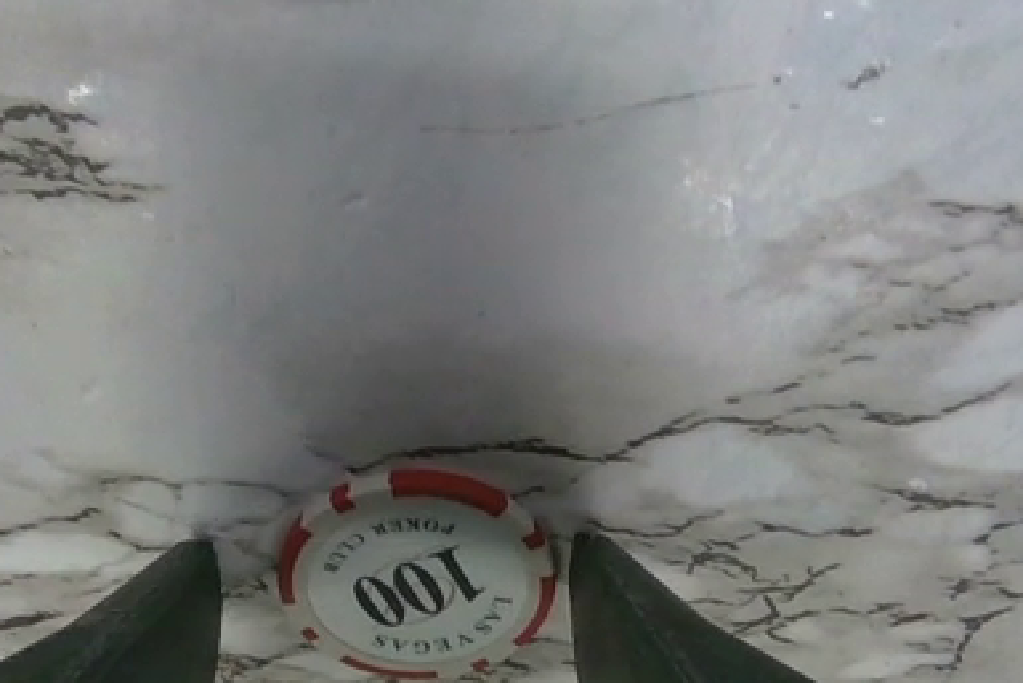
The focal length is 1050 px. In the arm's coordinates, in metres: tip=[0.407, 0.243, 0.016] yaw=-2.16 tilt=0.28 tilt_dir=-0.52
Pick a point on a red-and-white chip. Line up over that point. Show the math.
Red-and-white chip: at (415, 572)
Where the gripper would land: (395, 557)
Gap right in the picture ≈ 0.003 m
Gap up in the picture ≈ -0.004 m
Picture right, in the arm's axes = (cos(yaw), sin(yaw)) = (cos(-2.16), sin(-2.16)) = (-0.556, -0.831)
Picture up, in the arm's axes = (-sin(yaw), cos(yaw)) = (0.831, -0.556)
Move = gap right × picture right + gap up × picture up = 0.003 × (-0.556, -0.831) + (-0.004) × (0.831, -0.556) = (-0.005, 0.000) m
Target = tip + move = (0.407, 0.243) + (-0.005, 0.000) = (0.402, 0.243) m
Length of the move = √((-0.005)² + 0.000²) = 0.005 m
Lined up before the move (within 0.02 m)? 0.005 < 0.02, so yes
